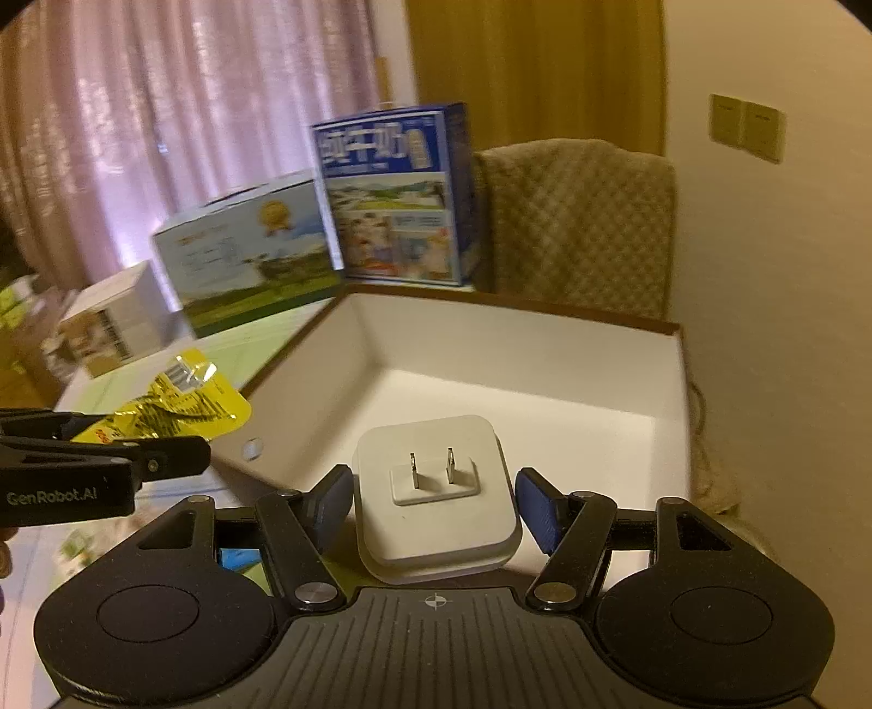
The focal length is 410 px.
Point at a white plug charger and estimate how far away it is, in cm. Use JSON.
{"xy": [436, 508], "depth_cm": 12.5}
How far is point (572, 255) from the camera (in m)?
0.71
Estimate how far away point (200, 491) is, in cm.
38.4
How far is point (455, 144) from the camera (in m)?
0.50
